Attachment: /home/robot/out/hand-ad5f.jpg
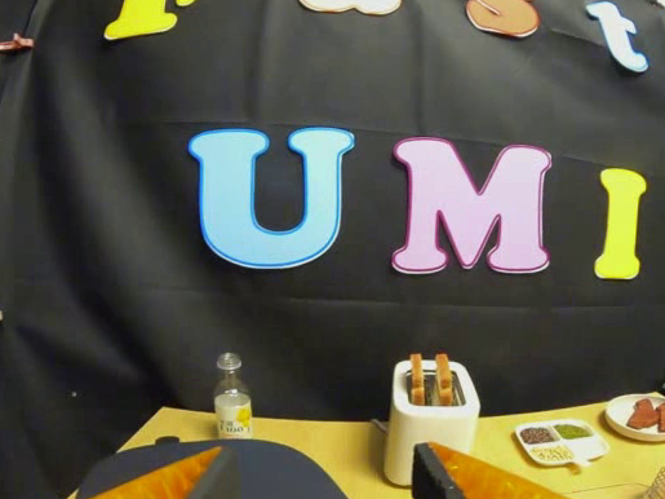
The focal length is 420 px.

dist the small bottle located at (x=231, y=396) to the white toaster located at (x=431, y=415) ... 33cm
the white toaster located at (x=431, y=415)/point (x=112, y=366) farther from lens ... Point (x=112, y=366)
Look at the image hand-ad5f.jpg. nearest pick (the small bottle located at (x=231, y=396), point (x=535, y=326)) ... The small bottle located at (x=231, y=396)
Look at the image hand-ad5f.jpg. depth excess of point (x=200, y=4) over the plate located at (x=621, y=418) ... 16cm
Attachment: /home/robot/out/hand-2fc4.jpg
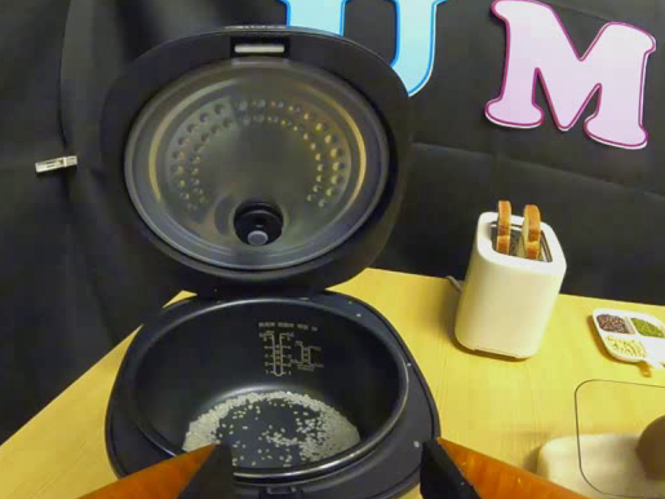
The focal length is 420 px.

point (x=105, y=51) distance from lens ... 77cm
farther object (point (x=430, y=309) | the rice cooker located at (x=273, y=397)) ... Point (x=430, y=309)
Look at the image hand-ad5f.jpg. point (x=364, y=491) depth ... 51cm
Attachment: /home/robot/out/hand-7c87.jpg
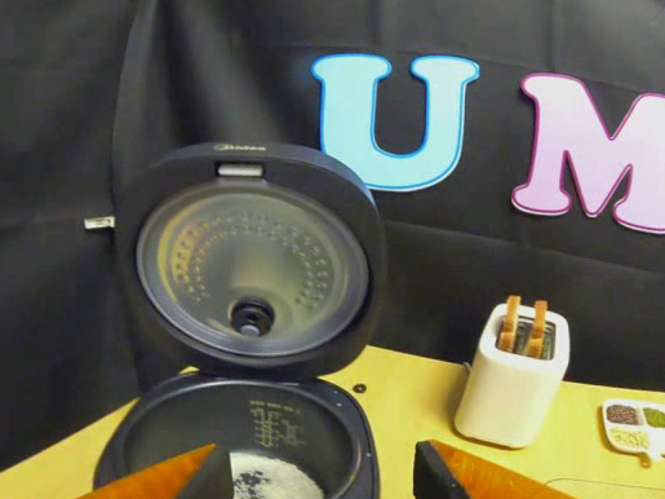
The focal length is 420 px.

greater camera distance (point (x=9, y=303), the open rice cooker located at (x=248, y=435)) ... Point (x=9, y=303)
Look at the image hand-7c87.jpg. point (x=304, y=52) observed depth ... 81cm
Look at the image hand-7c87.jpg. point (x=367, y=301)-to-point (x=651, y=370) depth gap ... 29cm
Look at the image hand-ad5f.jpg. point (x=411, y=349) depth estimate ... 81cm
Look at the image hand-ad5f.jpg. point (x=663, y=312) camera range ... 81cm
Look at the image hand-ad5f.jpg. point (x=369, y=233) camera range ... 82cm
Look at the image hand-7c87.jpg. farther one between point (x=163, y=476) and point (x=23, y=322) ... Point (x=23, y=322)
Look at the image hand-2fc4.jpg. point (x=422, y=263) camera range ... 83cm
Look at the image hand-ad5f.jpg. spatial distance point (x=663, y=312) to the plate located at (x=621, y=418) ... 38cm
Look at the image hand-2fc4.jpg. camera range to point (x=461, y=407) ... 45cm
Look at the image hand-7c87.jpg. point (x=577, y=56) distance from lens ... 61cm
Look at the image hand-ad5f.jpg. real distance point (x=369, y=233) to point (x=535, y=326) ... 43cm
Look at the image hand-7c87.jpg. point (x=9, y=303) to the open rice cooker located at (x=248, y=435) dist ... 68cm
